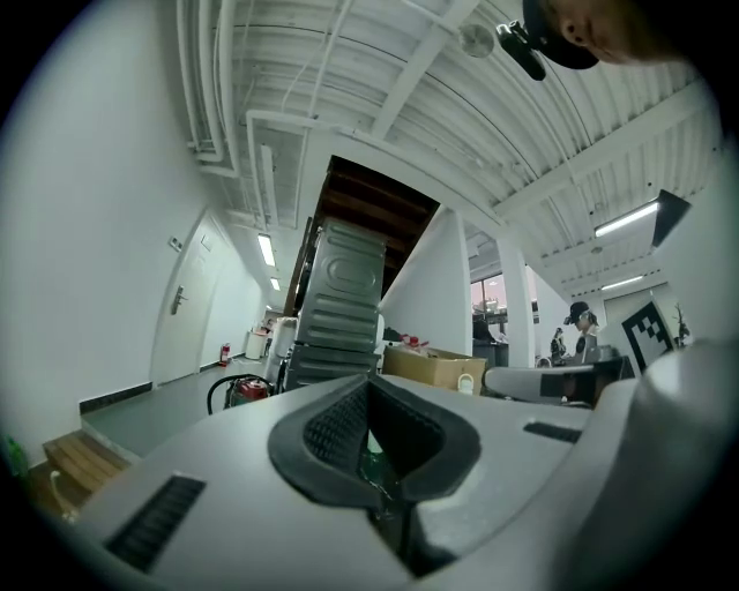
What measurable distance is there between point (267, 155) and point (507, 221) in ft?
9.144

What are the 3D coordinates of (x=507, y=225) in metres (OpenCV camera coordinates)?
(1.821, -0.895, 1.854)

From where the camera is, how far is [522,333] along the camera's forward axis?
1.538 metres

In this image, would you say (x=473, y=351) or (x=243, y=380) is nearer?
(x=243, y=380)

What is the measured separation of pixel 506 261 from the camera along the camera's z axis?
190.1cm

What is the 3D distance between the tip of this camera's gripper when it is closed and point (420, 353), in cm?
111.7

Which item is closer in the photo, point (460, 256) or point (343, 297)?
point (343, 297)

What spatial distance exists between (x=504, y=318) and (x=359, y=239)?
4.066 m

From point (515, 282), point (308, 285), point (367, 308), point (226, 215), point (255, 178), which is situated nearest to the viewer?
point (308, 285)

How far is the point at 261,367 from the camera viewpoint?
3.265 m

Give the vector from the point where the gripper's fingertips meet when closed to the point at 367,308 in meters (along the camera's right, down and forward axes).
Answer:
(-0.015, 0.041, 0.967)

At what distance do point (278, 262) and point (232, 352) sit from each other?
7.373 ft

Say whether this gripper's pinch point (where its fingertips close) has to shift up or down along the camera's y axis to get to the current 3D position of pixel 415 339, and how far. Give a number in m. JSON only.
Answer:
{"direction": "down", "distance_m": 0.280}

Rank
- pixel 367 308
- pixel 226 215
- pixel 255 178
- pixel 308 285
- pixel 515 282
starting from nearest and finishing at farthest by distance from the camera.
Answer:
pixel 308 285
pixel 367 308
pixel 255 178
pixel 515 282
pixel 226 215

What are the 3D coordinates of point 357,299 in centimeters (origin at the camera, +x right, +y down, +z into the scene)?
(-7.0, 3.6, 106.1)

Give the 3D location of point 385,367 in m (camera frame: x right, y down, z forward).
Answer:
(0.127, 0.581, 1.299)

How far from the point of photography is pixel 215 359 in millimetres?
2345

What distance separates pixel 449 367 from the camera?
0.913 m

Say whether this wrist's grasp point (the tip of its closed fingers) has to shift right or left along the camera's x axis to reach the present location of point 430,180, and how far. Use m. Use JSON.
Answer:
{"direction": "right", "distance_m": 0.562}

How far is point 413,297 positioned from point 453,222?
3.318 feet

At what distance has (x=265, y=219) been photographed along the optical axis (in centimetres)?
200.9

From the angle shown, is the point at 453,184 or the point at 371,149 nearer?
the point at 371,149

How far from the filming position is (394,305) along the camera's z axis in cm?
255.6

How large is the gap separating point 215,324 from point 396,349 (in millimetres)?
2892

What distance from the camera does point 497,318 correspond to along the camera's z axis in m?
3.565

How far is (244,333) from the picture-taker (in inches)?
146.44

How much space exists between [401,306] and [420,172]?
1.627 metres
